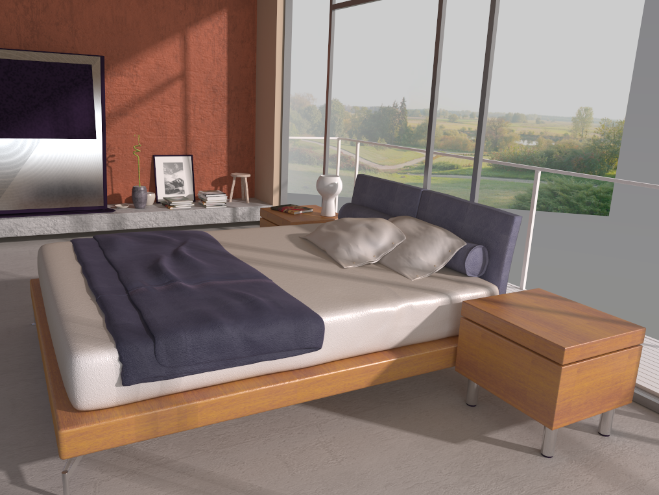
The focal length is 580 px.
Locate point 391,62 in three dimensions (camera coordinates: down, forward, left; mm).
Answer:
(-7188, 22408, -2413)

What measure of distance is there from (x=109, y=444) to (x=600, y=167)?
23.0m

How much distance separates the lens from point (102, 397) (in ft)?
7.26

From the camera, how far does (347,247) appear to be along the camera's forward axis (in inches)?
139

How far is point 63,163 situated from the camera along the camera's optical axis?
5783 mm

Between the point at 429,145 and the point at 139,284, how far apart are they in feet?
8.39

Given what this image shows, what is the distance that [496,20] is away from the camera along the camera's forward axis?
151 inches

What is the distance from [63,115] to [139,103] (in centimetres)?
94

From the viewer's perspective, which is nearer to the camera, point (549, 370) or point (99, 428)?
point (99, 428)

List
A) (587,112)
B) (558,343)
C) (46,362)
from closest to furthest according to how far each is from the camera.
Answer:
(558,343) → (46,362) → (587,112)

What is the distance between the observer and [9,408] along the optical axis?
280cm

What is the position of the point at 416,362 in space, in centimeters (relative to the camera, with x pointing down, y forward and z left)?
(58, 290, -44)

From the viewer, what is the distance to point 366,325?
2.77 metres

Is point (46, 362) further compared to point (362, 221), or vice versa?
point (362, 221)

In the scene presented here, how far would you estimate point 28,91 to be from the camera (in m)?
5.52

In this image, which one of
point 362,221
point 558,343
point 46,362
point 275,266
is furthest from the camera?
point 362,221

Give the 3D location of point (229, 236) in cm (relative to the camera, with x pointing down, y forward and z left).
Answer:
(-8, 403, 70)

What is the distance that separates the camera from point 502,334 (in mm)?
2696

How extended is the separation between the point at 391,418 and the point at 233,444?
0.79 meters

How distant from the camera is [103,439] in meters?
2.19

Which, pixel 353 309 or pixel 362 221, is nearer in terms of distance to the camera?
pixel 353 309

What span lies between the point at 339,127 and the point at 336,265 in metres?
20.5

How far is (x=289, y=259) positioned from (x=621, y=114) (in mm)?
21643
